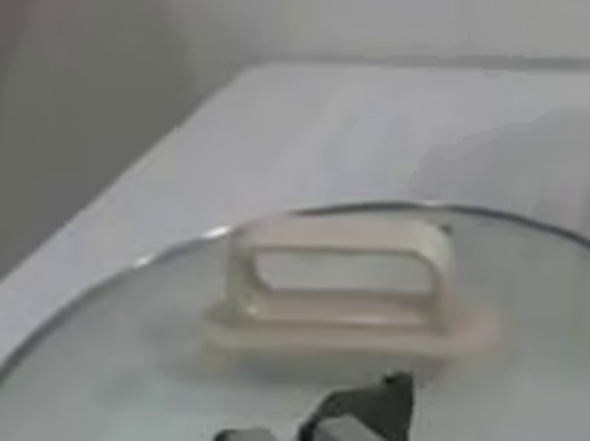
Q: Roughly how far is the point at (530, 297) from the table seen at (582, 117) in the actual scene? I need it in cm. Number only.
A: 22.4
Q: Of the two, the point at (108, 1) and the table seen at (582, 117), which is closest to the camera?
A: table seen at (582, 117)
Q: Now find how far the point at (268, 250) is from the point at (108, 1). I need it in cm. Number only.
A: 47.0
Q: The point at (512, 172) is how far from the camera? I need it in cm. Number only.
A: 55.0
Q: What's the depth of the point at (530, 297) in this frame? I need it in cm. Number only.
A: 43.1
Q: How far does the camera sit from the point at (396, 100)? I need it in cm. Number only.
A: 67.1
